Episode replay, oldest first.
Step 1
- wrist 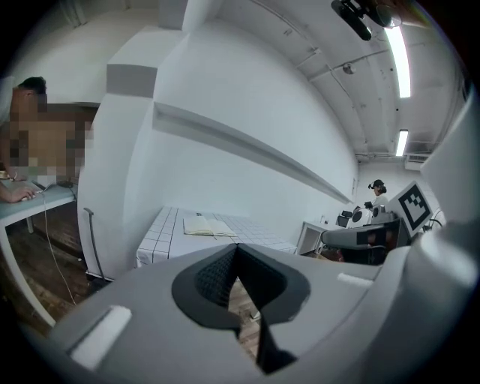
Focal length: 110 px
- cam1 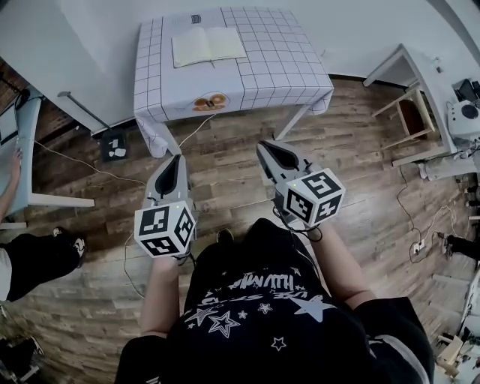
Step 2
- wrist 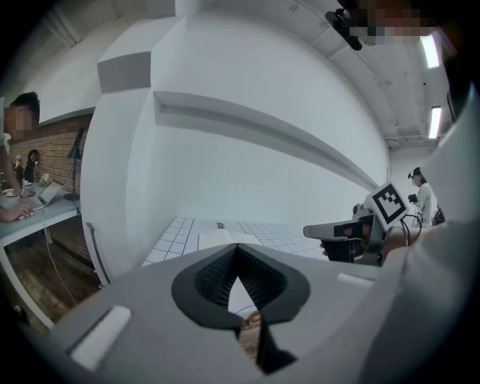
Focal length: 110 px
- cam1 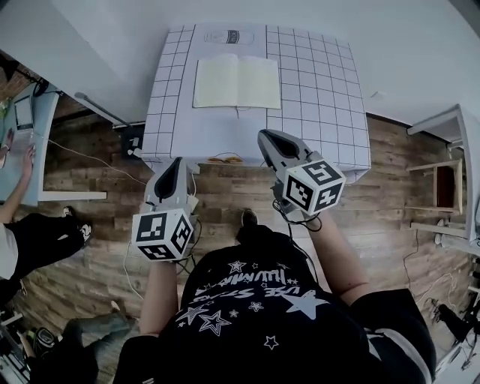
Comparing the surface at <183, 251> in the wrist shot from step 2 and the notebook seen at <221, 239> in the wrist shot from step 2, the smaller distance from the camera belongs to the surface at <183, 251> in the wrist shot from step 2.
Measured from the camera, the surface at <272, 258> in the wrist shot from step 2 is 7.1 centimetres away.
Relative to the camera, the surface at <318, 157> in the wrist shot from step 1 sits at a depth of 142.1 centimetres.
